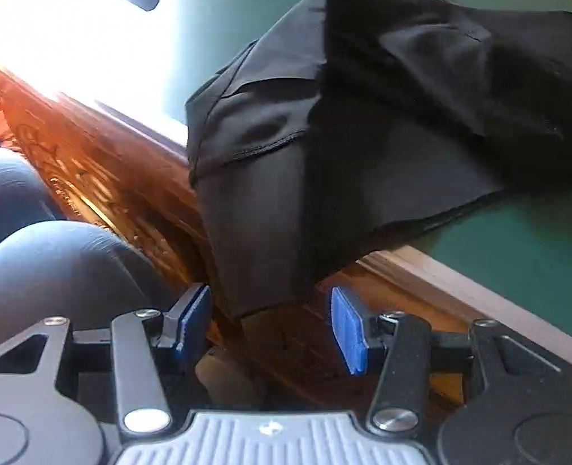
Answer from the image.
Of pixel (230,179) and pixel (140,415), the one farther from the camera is pixel (230,179).
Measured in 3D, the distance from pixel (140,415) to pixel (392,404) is 40 millimetres.
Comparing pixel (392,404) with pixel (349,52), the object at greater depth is pixel (349,52).
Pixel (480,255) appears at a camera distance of 211 millimetres.
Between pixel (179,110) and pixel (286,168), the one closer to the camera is pixel (286,168).
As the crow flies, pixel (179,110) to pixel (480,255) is 215 millimetres.
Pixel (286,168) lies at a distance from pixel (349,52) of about 104 millimetres.
